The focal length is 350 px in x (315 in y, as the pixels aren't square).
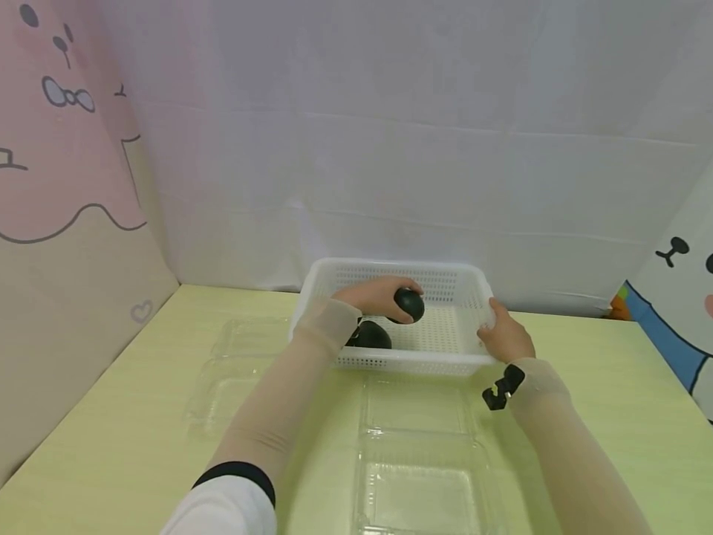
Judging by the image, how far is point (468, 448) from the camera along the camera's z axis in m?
0.509

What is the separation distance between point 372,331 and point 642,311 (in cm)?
54.3

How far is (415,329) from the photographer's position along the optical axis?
27.64 inches

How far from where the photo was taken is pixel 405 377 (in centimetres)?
60.1

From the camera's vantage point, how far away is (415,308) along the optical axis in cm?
56.6

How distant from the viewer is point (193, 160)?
0.659 metres

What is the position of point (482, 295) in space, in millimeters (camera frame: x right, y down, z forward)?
(227, 56, 636)

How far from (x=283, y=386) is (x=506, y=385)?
289 millimetres

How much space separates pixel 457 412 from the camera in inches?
21.77

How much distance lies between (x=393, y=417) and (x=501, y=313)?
0.248 metres

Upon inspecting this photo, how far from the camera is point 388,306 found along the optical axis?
0.505 metres

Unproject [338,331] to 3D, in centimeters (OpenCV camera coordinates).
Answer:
(-2.3, 9.2, 45.7)

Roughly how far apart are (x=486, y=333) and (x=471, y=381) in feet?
0.340

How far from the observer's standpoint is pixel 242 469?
0.325 m

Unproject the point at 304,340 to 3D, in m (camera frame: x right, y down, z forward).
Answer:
(-0.064, 0.100, 0.441)

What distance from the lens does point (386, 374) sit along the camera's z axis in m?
0.601

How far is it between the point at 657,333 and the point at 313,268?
66.8 centimetres
